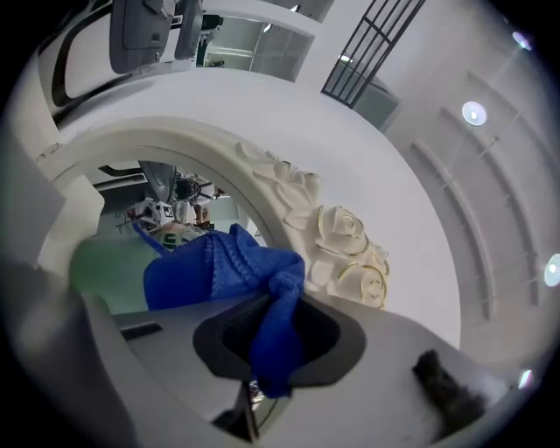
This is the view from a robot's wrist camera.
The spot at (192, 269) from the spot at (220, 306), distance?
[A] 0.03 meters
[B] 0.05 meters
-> B
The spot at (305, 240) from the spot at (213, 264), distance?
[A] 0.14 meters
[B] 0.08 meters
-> B
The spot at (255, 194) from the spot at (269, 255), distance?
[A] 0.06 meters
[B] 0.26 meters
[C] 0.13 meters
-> A
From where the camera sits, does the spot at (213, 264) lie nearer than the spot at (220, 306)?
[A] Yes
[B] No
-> B
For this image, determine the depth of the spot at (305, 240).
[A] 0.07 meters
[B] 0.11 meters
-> B
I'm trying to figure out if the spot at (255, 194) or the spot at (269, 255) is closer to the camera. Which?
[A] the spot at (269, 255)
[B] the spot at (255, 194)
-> A
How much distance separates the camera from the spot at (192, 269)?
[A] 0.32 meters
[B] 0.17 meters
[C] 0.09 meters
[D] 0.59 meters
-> C
